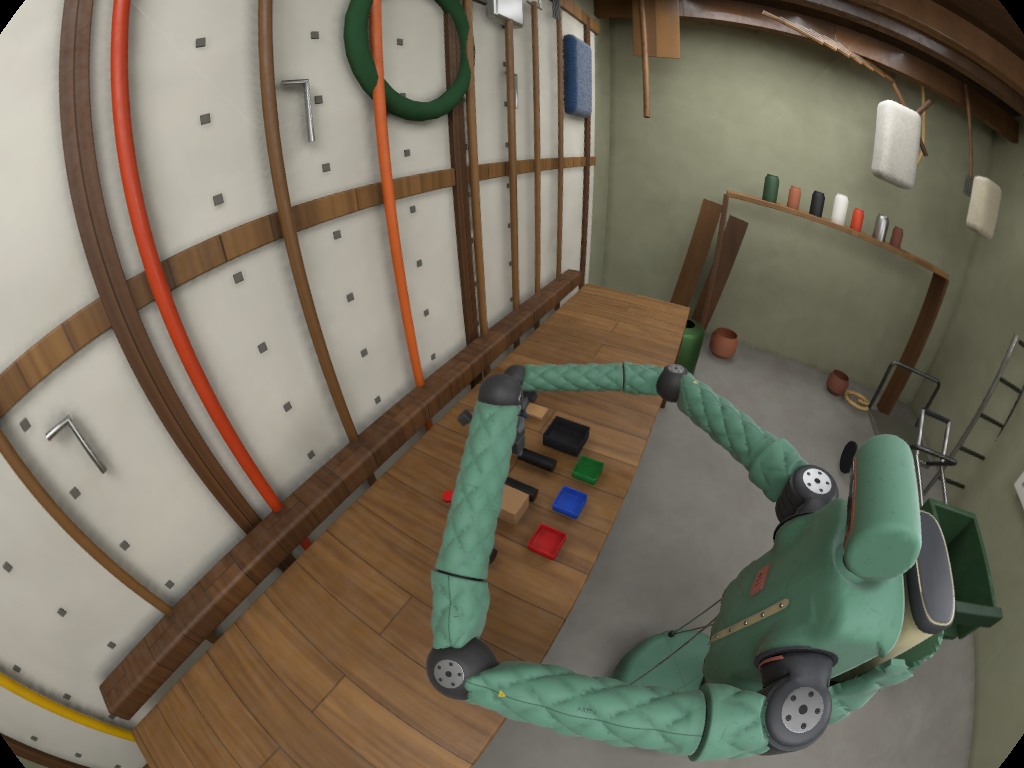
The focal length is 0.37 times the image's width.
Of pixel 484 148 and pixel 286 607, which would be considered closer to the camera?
pixel 286 607

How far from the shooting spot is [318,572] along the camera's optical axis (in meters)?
0.856

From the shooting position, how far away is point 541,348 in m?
1.761

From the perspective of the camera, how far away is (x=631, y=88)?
2.493 meters

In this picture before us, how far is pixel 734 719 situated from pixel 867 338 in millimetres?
3918

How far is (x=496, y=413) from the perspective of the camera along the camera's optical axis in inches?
25.89

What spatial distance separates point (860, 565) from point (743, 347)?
11.638 ft

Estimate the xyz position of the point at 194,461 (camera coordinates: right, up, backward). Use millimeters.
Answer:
(-788, -192, -678)

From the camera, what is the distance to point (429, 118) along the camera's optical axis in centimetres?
99.3

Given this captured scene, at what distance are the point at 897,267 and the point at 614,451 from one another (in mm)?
3466

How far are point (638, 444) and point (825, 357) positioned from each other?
10.358 ft

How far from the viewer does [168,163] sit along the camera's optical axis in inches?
17.43

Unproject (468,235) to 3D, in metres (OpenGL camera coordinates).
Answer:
(-0.175, 0.599, -1.421)

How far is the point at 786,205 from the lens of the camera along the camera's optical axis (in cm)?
215.5

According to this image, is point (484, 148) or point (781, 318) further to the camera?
point (781, 318)

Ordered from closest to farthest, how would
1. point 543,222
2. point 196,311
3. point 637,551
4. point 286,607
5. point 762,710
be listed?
point 762,710 → point 196,311 → point 286,607 → point 637,551 → point 543,222

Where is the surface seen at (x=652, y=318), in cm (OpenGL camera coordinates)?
(80.2, 37.4, -201.0)

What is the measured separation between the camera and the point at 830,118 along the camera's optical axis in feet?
5.590

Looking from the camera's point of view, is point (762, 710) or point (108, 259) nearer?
point (762, 710)

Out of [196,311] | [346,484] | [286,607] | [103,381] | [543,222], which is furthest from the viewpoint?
[543,222]

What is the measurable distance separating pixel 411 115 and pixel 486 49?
0.607 metres

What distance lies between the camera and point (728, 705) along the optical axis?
12.63 inches

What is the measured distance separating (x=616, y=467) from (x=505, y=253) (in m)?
1.148
